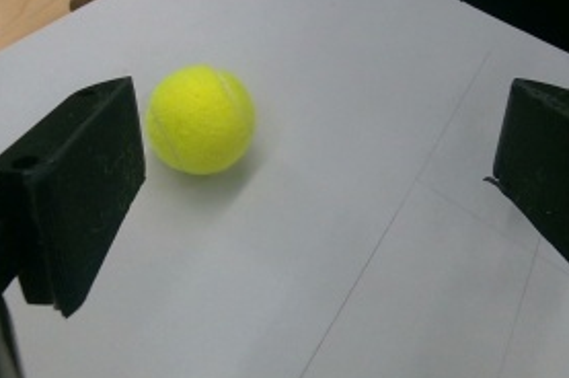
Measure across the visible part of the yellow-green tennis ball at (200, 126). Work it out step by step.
True size: about 6.3 cm
Endpoints: (200, 66), (200, 173)
Size in pixels = 173 - 66 = 107 px
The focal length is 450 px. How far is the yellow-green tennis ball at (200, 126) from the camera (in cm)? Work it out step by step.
Depth = focal length * true size / size in pixels = 450 * 6.3 / 107 = 26.5 cm
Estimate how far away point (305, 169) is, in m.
0.311
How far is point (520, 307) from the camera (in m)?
0.276
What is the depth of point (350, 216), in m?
0.294
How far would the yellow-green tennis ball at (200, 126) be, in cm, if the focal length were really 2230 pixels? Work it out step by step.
Depth = focal length * true size / size in pixels = 2230 * 6.3 / 107 = 131.3 cm
